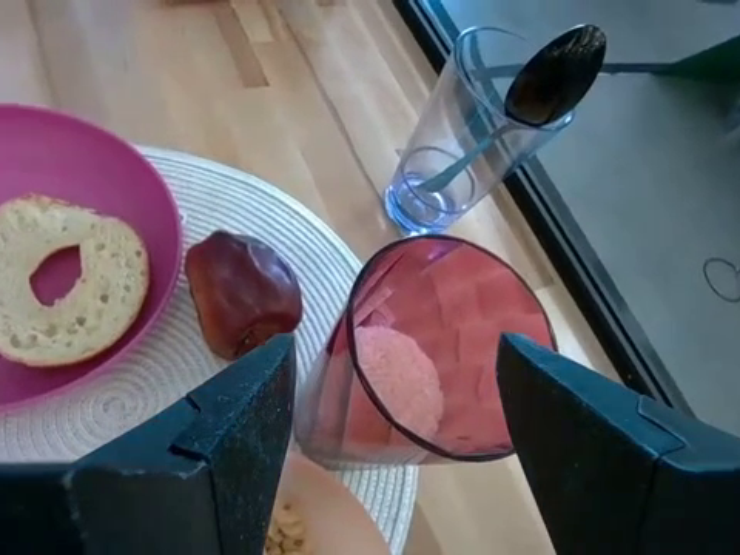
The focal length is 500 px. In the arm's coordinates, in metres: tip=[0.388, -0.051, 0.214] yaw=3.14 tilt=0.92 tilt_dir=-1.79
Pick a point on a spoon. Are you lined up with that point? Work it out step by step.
Spoon: at (548, 77)
Going straight down, the gripper lands at: (273, 493)
Error right in the picture ≈ 0.115 m
Error up in the picture ≈ 0.202 m
Picture right, in the arm's axes = (cos(yaw), sin(yaw)) = (cos(3.14), sin(3.14)) = (-1.000, 0.002)
Picture up, in the arm's axes = (-sin(yaw), cos(yaw)) = (-0.002, -1.000)
Move = error right × picture right + error up × picture up = 0.115 × (-1.000, 0.002) + 0.202 × (-0.002, -1.000) = (-0.115, -0.202) m
Goal = tip + move = (0.388, -0.051) + (-0.115, -0.202) = (0.273, -0.253) m
Distance to move = √((-0.115)² + (-0.202)²) = 0.232 m
Lined up (within 0.02 m)? 0.232 ≥ 0.02, so no
